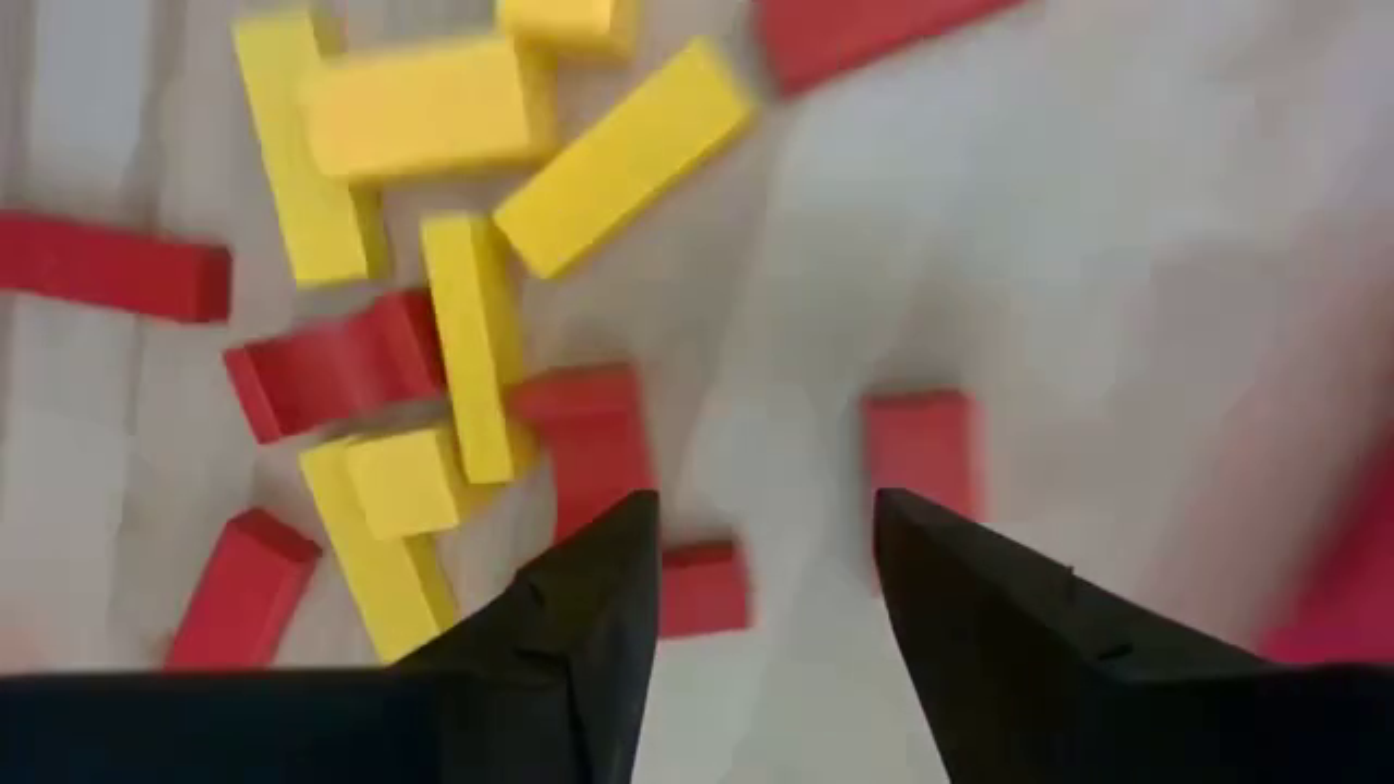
Taking its longest dimension, the small yellow block at pixel <475, 319> measures about 7.5 centimeters.
Weighing the red block at pixel <264, 556> against the small yellow block at pixel <475, 319> for camera distance, the nearer is the small yellow block.
The width of the small yellow block at pixel <475, 319> is 2.3 centimeters.
